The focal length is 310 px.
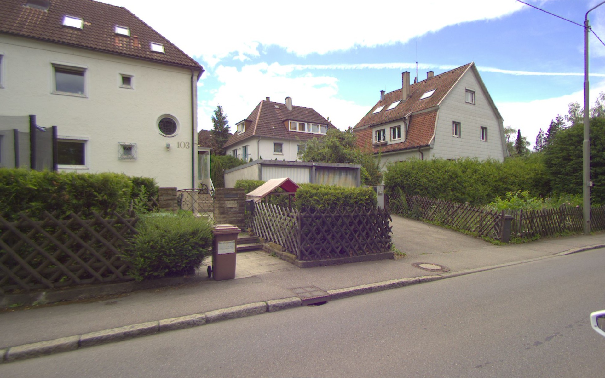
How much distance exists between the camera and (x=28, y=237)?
14.6ft

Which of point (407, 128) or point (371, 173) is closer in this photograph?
point (371, 173)

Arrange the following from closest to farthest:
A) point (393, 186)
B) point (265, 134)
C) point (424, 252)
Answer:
point (424, 252) < point (393, 186) < point (265, 134)

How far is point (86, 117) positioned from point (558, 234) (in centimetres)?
1912

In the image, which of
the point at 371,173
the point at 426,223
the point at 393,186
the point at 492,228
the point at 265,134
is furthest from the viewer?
the point at 265,134

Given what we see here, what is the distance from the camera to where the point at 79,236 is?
4.70m

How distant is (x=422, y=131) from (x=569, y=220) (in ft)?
42.0

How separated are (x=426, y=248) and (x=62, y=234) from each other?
27.2 ft

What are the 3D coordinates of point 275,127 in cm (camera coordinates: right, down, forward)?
(-324, -676, 3417)

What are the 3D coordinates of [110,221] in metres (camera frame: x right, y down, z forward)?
(-2.87, 0.43, 4.59)

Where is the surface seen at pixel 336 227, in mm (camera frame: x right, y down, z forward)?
(703, 782, 6975)

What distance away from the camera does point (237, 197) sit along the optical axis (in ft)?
29.9

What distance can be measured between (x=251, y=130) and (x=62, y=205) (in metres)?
28.5

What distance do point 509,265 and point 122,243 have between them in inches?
315

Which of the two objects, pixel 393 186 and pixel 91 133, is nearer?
pixel 91 133

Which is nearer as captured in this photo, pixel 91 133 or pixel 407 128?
pixel 91 133

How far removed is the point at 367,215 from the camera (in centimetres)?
761

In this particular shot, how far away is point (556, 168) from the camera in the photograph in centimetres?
1703

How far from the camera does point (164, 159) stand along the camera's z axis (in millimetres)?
14244

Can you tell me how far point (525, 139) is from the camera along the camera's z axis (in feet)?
232

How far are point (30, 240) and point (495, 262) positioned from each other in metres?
8.89

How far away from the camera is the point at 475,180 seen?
16.3m

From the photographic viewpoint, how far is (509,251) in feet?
28.3
